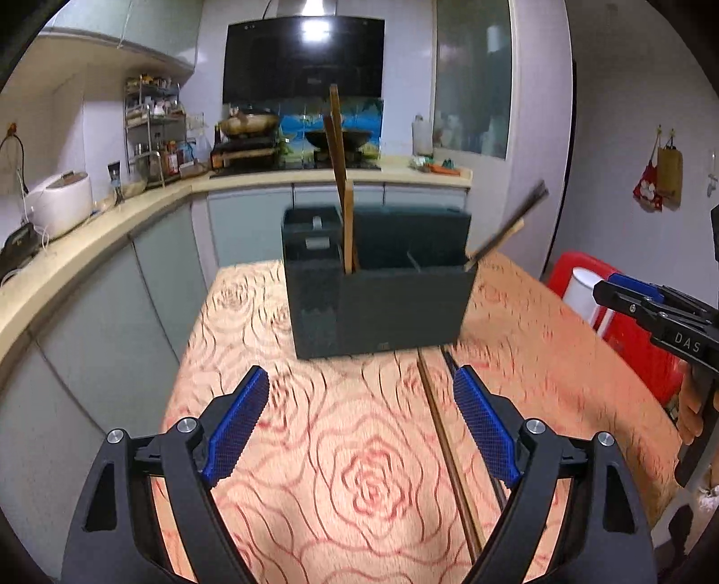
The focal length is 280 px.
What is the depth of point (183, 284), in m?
0.92
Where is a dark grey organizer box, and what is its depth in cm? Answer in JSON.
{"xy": [390, 305], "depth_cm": 29.3}
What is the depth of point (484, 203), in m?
1.01
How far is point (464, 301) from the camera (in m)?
0.31
